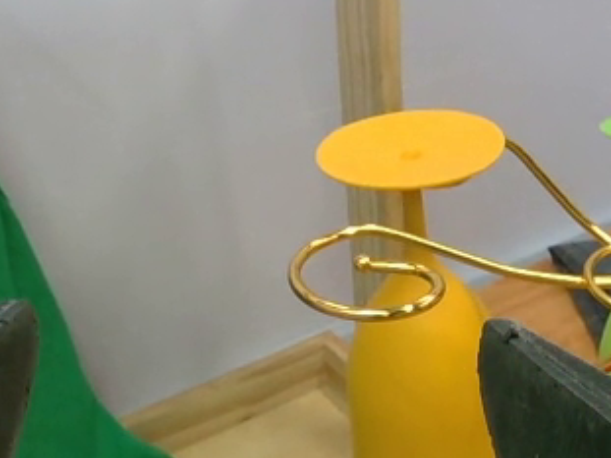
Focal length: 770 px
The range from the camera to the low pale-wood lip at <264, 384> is 68.4 centimetres.
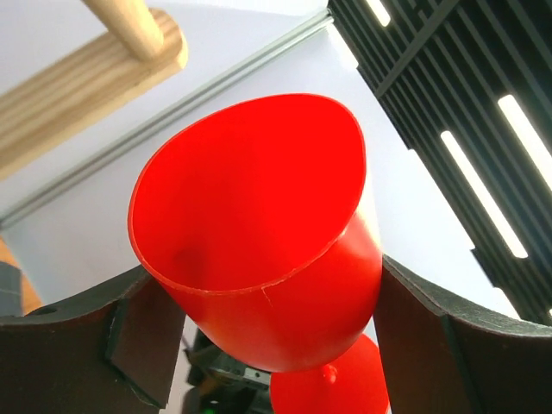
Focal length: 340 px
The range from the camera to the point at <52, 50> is 45.6 centimetres.
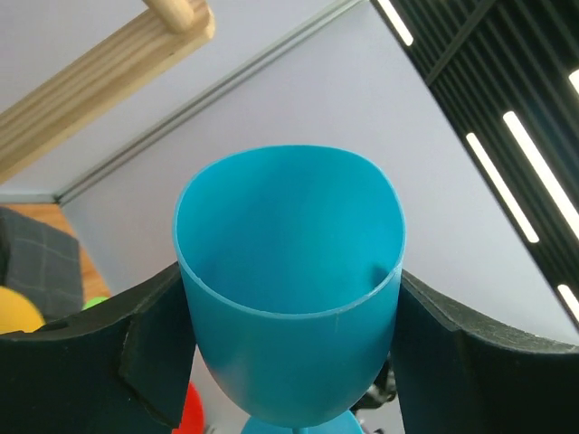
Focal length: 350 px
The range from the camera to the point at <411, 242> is 87.7 centimetres.
